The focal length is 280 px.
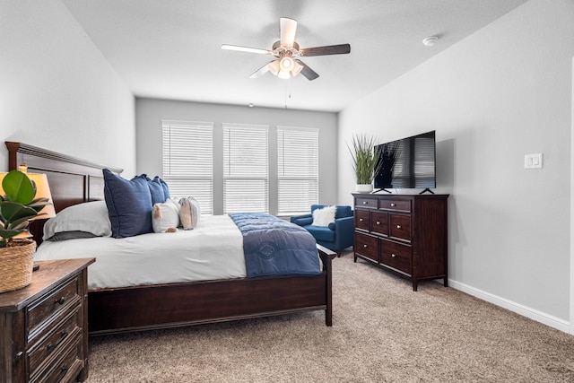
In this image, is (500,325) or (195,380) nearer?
(195,380)

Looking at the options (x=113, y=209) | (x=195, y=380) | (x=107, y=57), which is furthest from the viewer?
(x=107, y=57)

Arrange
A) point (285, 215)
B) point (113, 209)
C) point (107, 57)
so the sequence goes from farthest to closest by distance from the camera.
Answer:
1. point (285, 215)
2. point (107, 57)
3. point (113, 209)

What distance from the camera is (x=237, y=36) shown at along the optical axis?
292 cm

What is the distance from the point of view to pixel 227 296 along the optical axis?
209 cm

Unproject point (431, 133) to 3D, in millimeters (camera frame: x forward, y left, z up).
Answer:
(3137, -1595, 642)

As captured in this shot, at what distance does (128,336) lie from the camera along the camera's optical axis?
6.83 ft

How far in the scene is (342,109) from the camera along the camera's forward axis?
570 cm

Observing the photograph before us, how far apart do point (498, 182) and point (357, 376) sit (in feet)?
7.24

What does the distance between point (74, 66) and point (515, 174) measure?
4.14 metres

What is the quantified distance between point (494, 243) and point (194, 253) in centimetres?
273

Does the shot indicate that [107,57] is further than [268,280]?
Yes

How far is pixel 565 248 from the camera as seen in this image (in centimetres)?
218

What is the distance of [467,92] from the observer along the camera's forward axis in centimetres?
298

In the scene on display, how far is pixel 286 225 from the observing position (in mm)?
2551

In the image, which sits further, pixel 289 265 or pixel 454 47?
pixel 454 47

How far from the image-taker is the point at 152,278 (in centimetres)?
197

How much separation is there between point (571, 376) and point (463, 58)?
285cm

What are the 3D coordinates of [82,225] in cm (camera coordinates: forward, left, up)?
(213, 154, -26)

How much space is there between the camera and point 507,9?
98.4 inches

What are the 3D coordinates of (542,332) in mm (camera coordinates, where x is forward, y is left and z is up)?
(2150, -1926, -1063)

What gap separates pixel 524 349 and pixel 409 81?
317cm

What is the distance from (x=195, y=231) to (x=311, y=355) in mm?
1277
